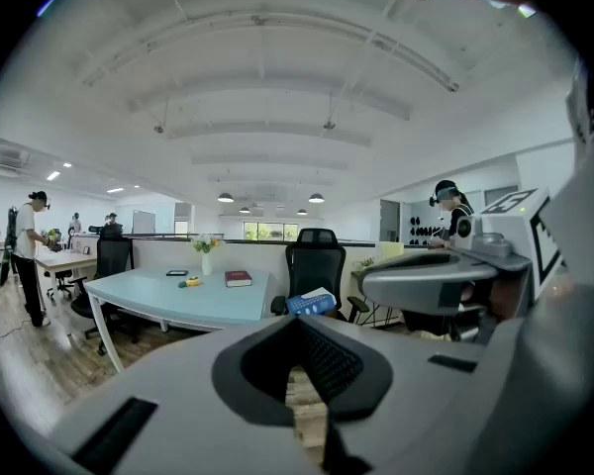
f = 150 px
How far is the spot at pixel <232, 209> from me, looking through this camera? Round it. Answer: ~21 feet
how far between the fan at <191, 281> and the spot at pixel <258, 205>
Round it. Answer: ~21 feet
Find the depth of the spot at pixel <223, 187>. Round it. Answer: ~18 feet
